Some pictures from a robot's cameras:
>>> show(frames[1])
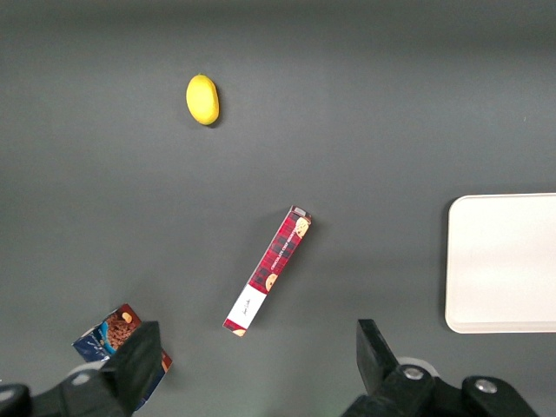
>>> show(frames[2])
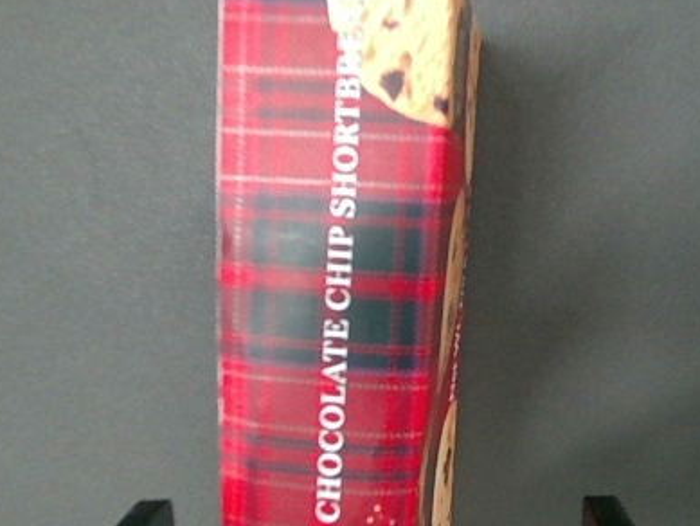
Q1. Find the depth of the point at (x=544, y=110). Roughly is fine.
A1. 194 mm

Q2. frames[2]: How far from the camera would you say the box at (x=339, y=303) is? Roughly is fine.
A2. 119 mm

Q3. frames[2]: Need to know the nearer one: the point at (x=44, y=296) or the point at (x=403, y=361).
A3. the point at (x=403, y=361)

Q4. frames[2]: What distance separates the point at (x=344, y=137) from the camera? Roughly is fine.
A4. 117 mm

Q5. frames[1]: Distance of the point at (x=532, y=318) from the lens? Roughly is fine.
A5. 634 mm

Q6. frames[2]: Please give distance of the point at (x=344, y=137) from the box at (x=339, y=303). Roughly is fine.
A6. 28 mm

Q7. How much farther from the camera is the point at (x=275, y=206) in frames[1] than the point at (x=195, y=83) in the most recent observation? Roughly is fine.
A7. 415 mm

